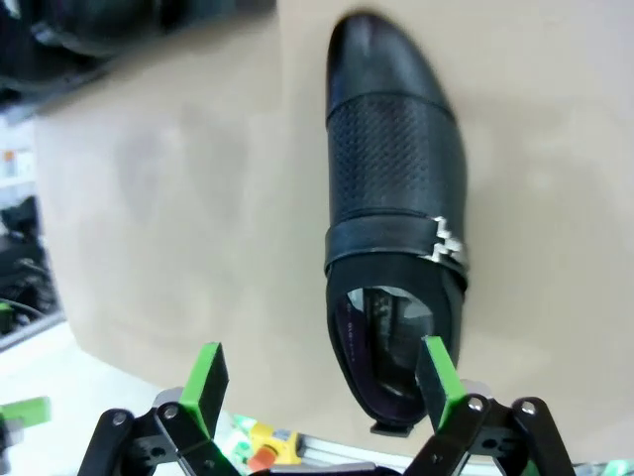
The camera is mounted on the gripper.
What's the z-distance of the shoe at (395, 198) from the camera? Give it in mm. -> roughly 188 mm
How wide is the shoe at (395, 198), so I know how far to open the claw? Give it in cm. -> roughly 8.1 cm
